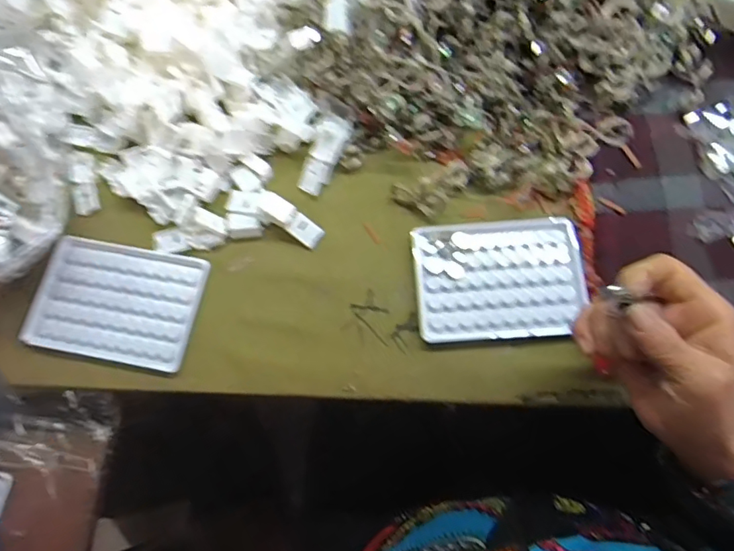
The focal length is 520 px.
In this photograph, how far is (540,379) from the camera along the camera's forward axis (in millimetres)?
400

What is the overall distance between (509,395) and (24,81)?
0.477 meters

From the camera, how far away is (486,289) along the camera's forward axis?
1.368ft

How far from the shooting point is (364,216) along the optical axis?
444mm

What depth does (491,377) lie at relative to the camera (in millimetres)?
406

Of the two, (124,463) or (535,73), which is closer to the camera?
(535,73)

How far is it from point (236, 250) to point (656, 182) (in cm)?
35.2

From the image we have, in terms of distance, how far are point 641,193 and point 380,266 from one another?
0.220m

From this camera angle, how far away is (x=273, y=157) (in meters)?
0.460

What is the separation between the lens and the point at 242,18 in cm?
43.5

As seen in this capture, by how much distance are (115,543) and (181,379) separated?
32.6cm

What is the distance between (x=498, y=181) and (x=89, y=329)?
0.356 metres

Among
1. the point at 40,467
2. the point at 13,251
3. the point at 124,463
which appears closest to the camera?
the point at 13,251

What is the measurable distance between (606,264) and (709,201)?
10.3cm

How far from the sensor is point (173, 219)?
1.425 feet

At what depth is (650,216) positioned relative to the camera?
0.424 m

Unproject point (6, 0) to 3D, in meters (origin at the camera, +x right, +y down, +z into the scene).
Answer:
(-0.313, -0.239, 0.449)

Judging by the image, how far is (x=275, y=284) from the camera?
432mm

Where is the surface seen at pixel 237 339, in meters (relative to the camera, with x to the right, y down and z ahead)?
(-0.104, 0.051, 0.417)

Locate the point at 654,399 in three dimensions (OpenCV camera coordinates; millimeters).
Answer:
(171, 74, 314)

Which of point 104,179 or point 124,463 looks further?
point 124,463

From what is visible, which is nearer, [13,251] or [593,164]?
[13,251]

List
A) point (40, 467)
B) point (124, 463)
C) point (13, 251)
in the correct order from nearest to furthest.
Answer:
point (13, 251) → point (40, 467) → point (124, 463)
